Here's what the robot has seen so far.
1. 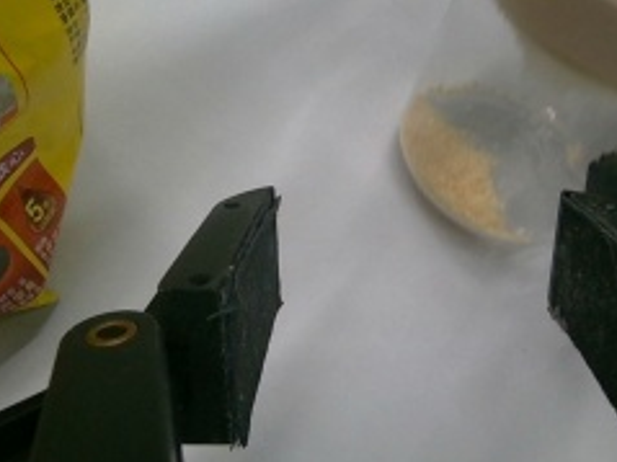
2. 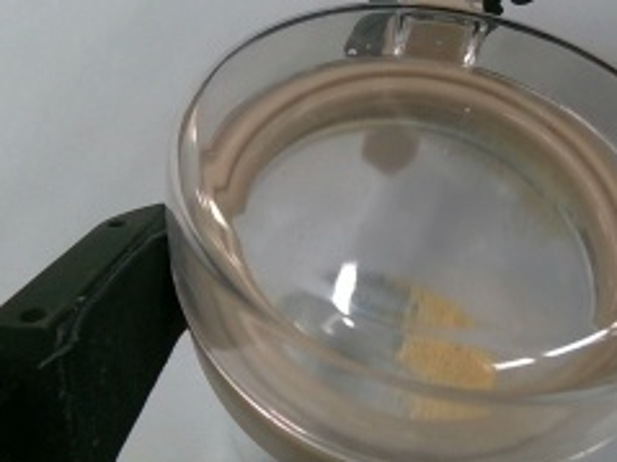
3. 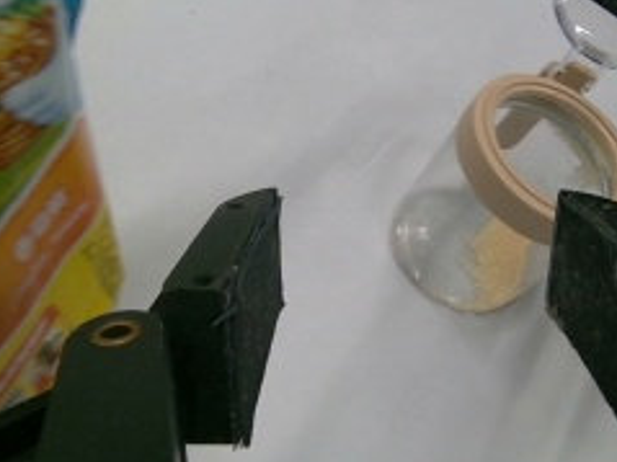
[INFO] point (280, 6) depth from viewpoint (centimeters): 35.4
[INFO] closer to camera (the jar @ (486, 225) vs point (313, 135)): jar @ (486, 225)
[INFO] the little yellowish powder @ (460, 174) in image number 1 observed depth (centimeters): 18.8
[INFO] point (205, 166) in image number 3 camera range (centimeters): 28.3
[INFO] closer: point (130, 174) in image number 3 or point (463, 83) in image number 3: point (130, 174) in image number 3
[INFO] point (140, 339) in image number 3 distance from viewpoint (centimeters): 7.1
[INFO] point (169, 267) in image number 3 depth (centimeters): 25.3
